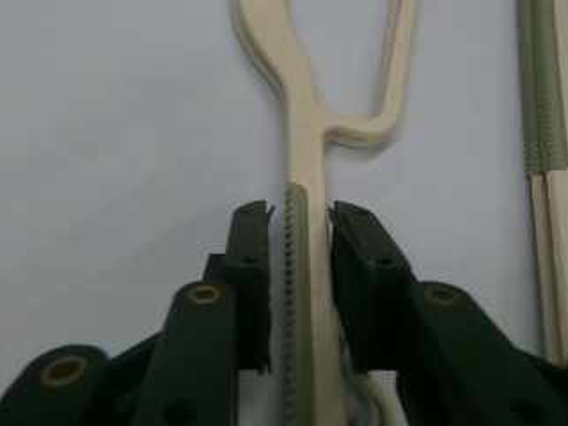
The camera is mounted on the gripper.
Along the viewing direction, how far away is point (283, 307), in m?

0.093

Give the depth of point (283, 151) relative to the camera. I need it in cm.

12.0

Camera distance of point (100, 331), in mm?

99

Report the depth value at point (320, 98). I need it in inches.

5.3

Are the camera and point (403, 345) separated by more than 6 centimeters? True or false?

true

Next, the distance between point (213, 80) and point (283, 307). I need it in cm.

8.5

